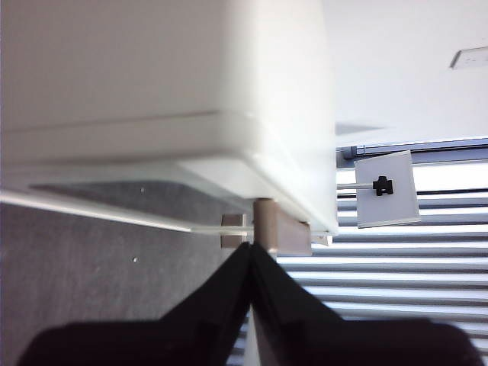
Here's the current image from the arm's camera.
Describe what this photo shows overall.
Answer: A large, smooth white object fills much of the upper part of the view, with a dark grey speckled surface below it on the left. On the right are light horizontal slats that look like blinds or a shutter, with a small pale square panel in front of them. Blurry black shapes, probably the gripper, reach in from the bottom edge.
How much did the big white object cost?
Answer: The photo can't show that.
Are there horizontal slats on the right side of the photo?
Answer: Yes, there are.
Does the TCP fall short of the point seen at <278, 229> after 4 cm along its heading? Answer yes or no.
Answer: yes
